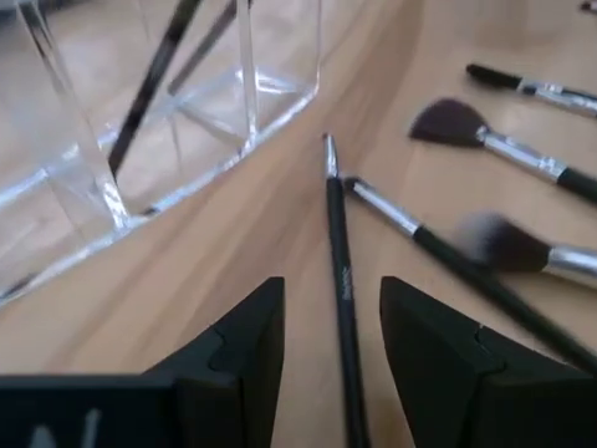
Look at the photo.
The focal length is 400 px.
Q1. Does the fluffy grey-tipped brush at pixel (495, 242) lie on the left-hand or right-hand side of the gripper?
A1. Right.

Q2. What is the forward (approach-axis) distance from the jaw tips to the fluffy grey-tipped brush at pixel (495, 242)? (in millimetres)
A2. Approximately 24 mm.

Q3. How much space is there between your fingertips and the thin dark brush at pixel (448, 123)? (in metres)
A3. Approximately 0.121 m.

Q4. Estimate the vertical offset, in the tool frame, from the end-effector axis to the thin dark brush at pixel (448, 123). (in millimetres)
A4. Up 37 mm.

